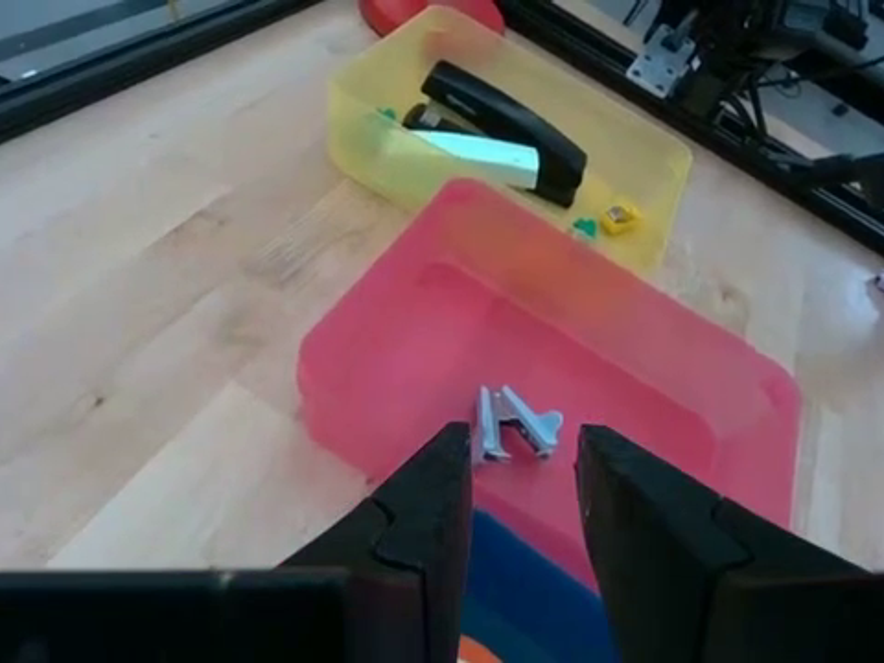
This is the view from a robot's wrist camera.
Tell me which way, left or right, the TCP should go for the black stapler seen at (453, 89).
left
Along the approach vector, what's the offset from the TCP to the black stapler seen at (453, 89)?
~0.400 metres
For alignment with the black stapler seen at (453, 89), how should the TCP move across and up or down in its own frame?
left by 0.020 metres, then up by 0.079 metres
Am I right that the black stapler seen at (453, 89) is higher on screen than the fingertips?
yes
